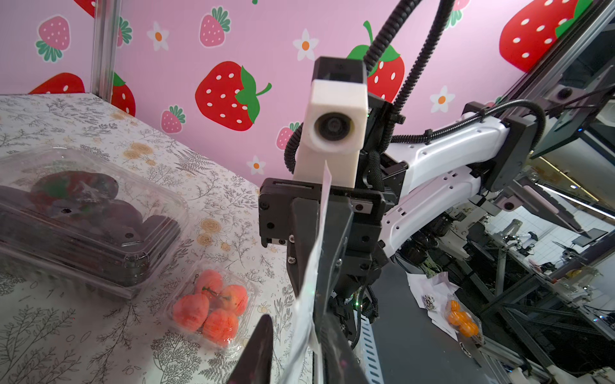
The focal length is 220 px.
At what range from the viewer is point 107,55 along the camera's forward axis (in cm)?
57.6

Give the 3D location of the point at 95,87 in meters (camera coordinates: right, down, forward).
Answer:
(-0.566, -0.292, 0.596)

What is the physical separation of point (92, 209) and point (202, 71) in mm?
482

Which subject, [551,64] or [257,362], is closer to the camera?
[257,362]

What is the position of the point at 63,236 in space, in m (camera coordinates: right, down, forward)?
(-0.229, 0.034, 0.207)

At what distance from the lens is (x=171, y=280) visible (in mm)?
305

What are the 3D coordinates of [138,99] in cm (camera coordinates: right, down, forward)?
(-47.2, -27.3, 62.9)

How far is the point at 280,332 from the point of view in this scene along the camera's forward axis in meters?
0.325

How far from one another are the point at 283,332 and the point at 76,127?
565 millimetres

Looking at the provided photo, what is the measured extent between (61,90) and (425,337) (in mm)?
1033

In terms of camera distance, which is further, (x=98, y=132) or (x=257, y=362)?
(x=98, y=132)

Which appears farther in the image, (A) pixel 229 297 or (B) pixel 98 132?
(B) pixel 98 132

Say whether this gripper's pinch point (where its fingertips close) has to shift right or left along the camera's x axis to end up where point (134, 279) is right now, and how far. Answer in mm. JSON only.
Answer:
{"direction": "left", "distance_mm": 173}

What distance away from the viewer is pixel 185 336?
0.863ft

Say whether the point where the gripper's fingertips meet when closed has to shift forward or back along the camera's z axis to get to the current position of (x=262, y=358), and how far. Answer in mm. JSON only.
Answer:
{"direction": "back", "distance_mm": 27}

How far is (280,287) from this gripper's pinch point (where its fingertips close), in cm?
31.4

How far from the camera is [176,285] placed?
30.3cm

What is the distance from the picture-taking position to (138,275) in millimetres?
226

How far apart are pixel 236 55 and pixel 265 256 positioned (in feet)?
1.588

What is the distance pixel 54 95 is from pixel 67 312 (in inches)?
20.83

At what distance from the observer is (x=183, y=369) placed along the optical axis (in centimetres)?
23.9

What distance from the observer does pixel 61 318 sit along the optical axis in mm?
221

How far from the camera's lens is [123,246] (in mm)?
224

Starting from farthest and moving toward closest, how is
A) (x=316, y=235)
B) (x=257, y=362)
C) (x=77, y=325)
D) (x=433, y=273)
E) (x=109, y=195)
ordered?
(x=433, y=273) → (x=109, y=195) → (x=77, y=325) → (x=316, y=235) → (x=257, y=362)

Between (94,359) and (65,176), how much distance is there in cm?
19.8

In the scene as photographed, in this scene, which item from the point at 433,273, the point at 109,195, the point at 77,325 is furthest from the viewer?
the point at 433,273

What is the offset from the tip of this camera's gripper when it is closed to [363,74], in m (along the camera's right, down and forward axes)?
(0.040, -0.124, 0.040)
